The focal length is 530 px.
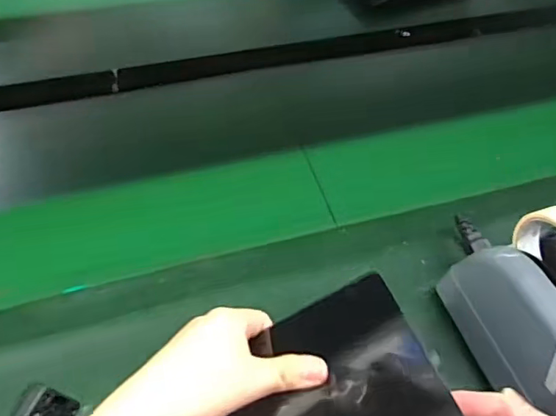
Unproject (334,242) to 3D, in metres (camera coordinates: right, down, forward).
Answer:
(0.064, 0.037, 0.579)

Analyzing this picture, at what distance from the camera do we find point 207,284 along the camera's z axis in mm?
537

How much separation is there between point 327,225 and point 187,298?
0.176 m

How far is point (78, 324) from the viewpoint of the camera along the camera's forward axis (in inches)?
20.38

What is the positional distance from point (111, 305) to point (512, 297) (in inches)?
14.30

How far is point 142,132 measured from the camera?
89.6cm

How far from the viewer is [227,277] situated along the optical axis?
0.541 meters

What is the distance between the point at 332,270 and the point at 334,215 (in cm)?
7.8

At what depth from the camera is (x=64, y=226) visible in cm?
63.7

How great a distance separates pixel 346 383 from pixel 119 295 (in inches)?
14.60

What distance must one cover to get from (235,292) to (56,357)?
16.6 cm

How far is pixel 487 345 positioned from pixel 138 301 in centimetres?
32.6

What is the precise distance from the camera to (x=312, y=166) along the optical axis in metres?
0.655

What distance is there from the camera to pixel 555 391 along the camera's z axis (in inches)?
15.57

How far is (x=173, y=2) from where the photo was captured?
1023 millimetres

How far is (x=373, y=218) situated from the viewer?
0.607 meters

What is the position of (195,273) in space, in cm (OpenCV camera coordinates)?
(-7.9, 6.4, 54.1)

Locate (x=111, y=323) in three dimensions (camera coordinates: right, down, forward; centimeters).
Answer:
(-15.3, 10.7, 51.6)
